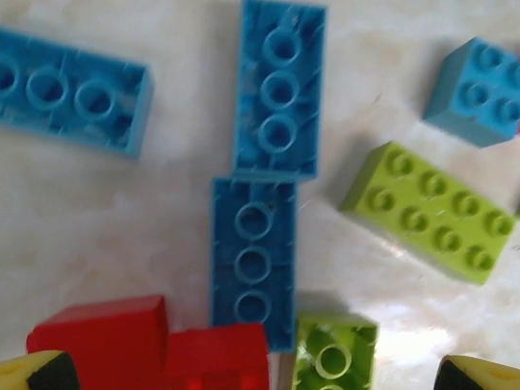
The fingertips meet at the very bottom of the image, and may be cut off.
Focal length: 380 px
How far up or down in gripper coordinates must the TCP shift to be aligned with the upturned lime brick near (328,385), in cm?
Down: 4.3 cm.
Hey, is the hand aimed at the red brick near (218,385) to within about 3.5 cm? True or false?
True.
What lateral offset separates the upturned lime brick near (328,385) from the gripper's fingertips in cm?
Right: 2.9 cm.
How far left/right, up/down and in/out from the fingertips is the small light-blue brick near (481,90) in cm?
Right: 9.1 cm, up: 5.8 cm, forward: 9.2 cm.
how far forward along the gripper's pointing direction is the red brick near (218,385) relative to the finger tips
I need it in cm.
1.3 cm.
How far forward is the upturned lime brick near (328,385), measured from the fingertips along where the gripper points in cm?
3.5 cm.
